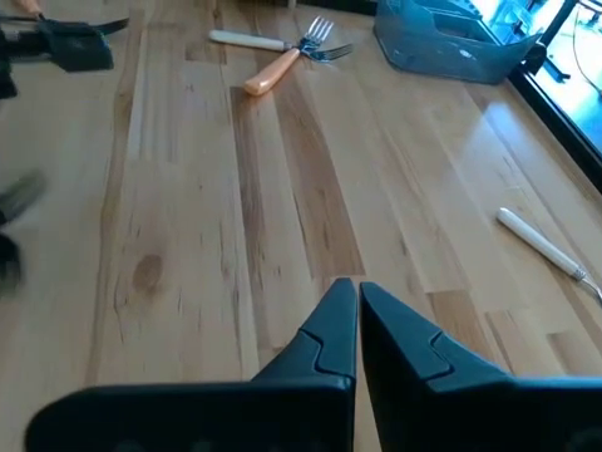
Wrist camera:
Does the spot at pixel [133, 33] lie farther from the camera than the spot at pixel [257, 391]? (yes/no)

yes

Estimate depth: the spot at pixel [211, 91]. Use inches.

16.1 in

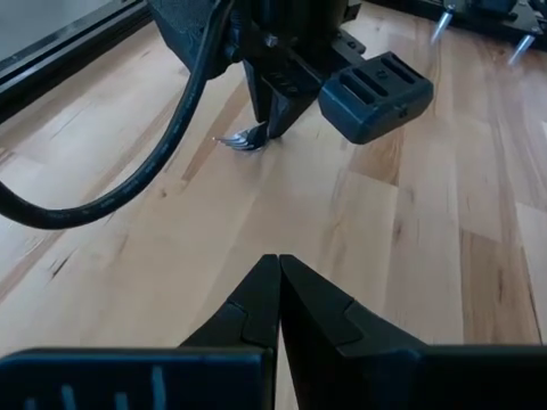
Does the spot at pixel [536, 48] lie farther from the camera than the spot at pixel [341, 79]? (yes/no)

yes

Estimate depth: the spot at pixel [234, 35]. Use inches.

7.0 in

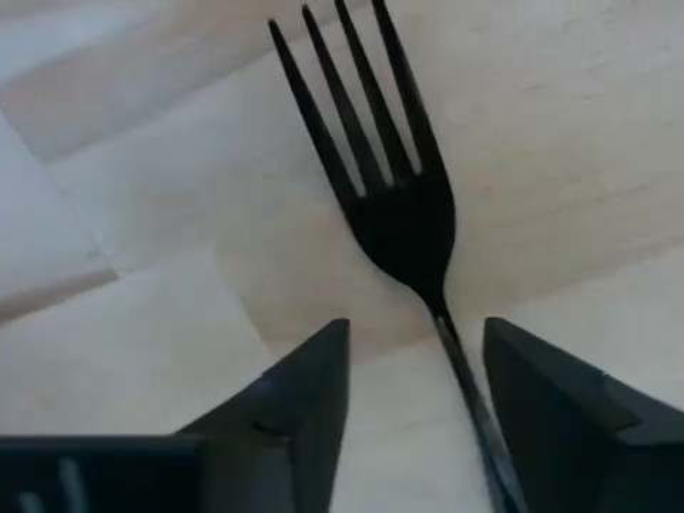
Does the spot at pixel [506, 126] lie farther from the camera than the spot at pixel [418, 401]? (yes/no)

no

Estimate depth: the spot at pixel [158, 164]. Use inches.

4.0 in

